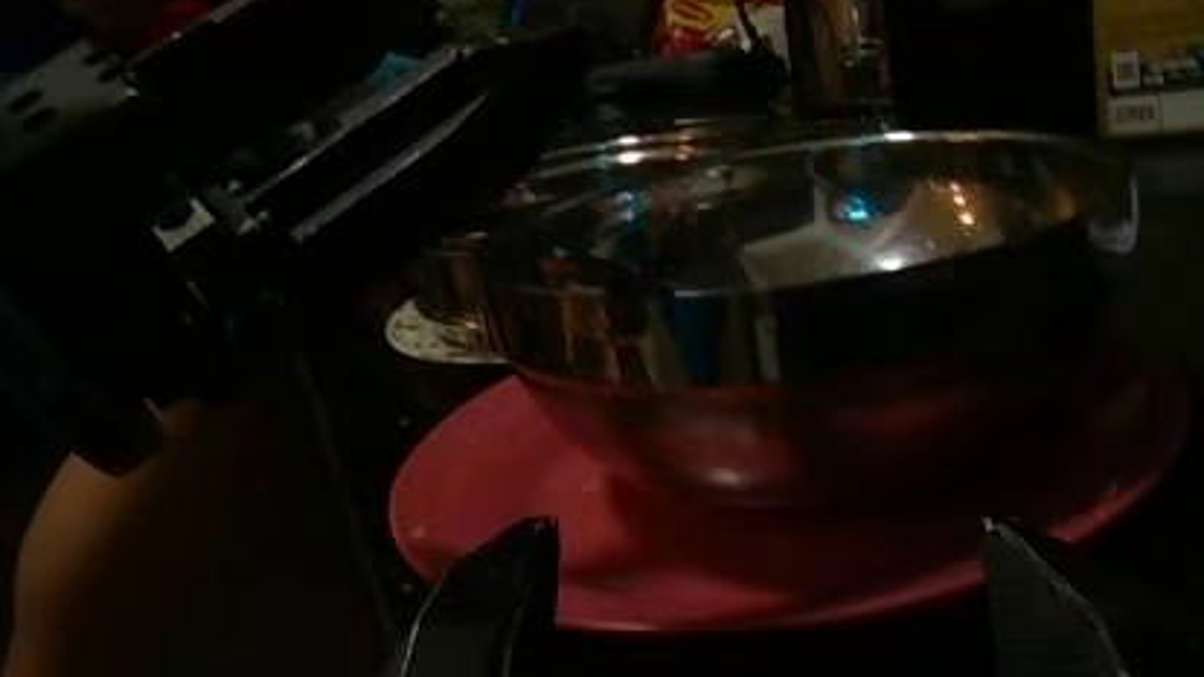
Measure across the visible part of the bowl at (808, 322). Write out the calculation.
Real size: about 14.1 cm
Edge pixels: (502, 350), (1110, 295)
Apparent size = sqrt((1110 - 502)^2 + (350 - 295)^2) = 610 px
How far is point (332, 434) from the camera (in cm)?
44.7
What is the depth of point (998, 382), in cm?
25.3
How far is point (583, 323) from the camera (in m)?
0.254
